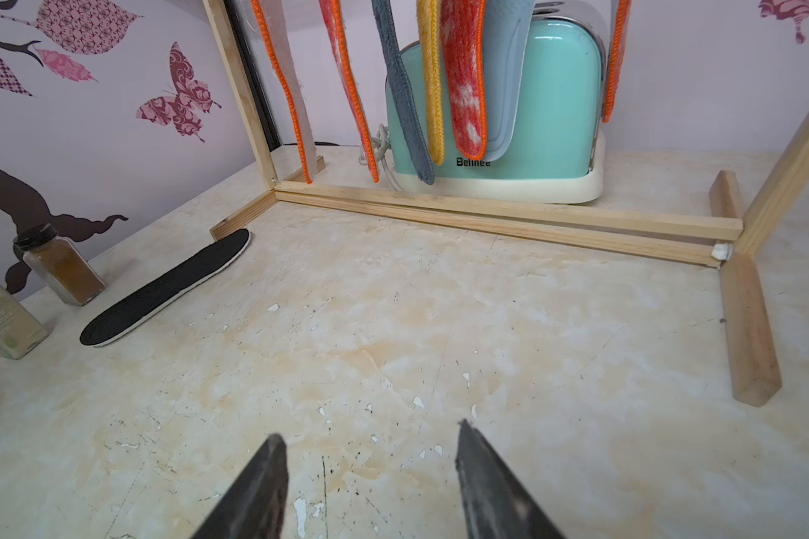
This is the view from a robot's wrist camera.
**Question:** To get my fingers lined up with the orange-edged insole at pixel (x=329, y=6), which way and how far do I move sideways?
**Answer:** Around 41 mm to the left.

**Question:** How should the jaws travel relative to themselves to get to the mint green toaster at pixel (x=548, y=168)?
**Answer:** Looks like 202 mm to the right, 1 mm up and 332 mm forward.

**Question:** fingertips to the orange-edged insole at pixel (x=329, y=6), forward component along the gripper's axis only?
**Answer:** That'd be 294 mm.

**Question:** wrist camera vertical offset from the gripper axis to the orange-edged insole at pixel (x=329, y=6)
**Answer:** Roughly 141 mm up.

